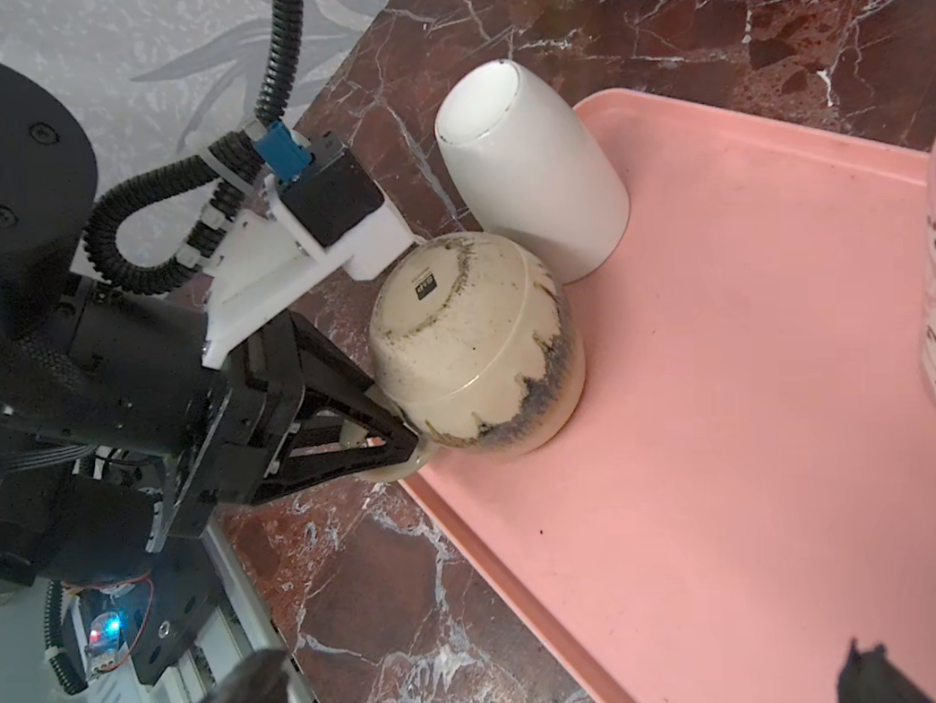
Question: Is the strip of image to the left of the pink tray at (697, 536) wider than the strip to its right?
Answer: yes

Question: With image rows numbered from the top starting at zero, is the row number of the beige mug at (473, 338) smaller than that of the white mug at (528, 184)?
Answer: no

